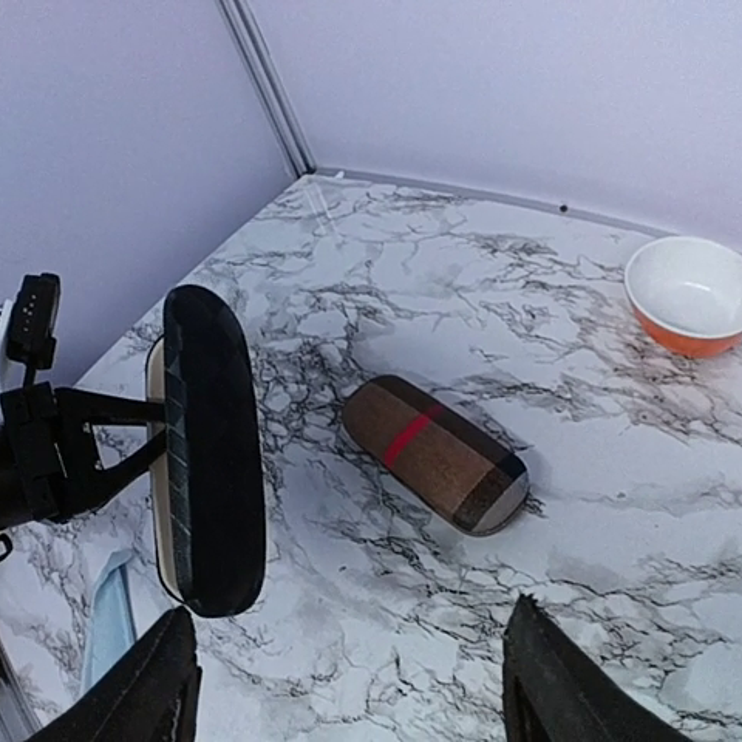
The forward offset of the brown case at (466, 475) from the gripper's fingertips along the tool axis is 20.8cm.
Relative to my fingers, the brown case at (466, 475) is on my right.
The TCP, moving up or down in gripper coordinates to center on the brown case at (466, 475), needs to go 12.1cm down.
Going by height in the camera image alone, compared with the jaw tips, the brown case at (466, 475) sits higher.
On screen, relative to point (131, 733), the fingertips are higher.
